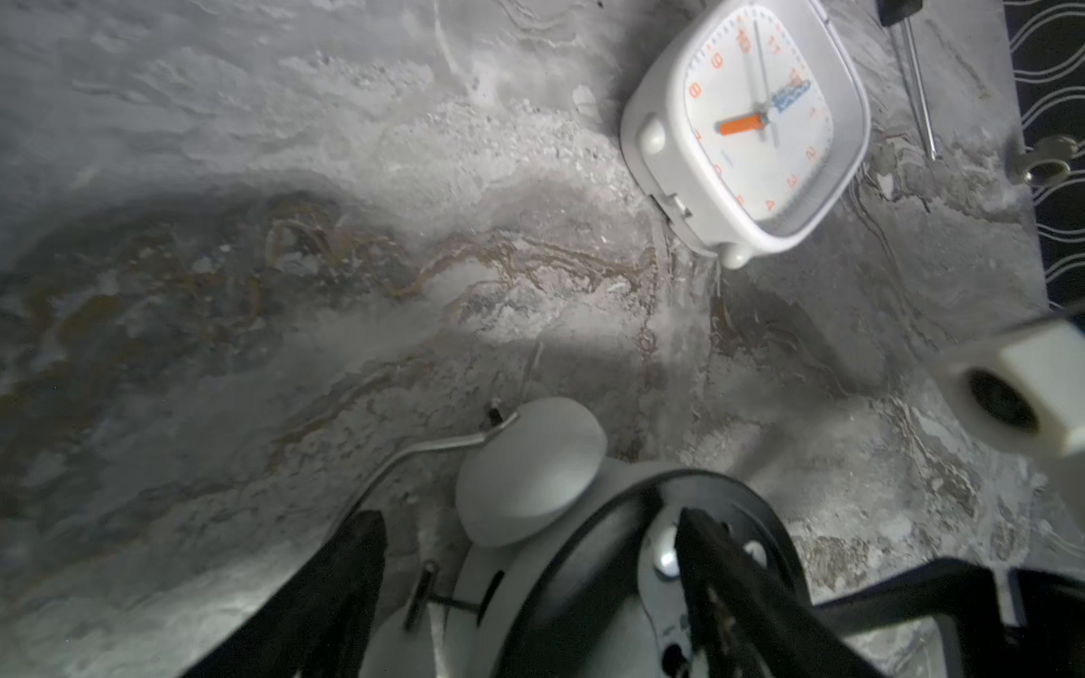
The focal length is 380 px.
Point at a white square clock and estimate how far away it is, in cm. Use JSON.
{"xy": [747, 109], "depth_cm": 15.6}
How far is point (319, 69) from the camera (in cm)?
12.3
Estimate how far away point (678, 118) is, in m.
0.138
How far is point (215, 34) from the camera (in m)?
0.112
